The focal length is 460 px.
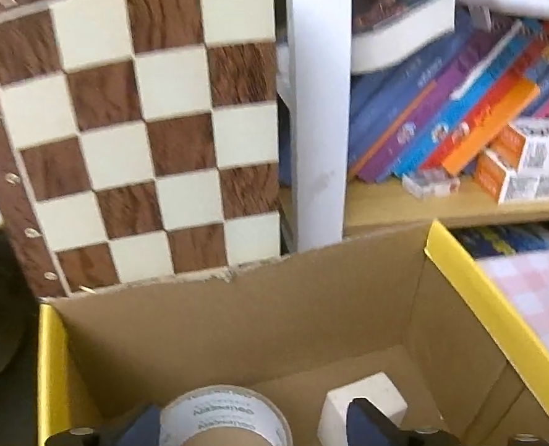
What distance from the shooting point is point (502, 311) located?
221 mm

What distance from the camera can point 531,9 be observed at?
0.293 m

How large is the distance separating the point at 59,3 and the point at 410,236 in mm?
230

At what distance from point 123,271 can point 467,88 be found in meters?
0.372

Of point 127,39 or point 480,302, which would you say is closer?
point 127,39

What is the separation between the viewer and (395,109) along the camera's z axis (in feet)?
1.416

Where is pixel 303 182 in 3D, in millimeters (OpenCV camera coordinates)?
(22, -31, 351)

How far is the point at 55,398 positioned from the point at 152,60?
156 millimetres

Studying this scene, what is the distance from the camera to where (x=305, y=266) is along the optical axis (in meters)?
0.264

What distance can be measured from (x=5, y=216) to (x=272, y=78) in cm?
14.7

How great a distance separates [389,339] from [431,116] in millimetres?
233

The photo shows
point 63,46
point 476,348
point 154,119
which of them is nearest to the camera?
point 63,46

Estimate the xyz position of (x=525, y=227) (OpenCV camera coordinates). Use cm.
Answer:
(35.7, -0.5, 59.0)

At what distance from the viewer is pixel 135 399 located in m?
0.281

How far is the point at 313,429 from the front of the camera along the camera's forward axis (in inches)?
11.15

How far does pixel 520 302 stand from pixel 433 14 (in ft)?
0.877

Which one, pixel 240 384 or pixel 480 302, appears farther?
pixel 240 384

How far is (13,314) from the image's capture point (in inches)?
10.91

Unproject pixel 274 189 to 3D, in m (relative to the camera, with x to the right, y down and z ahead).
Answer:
(0.000, -0.017, 0.238)

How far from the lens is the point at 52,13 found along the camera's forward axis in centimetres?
16.2

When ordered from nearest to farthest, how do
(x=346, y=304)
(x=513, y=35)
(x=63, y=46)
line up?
(x=63, y=46)
(x=346, y=304)
(x=513, y=35)

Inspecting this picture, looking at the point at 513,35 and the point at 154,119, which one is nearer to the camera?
the point at 154,119

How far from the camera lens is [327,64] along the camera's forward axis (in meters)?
0.302
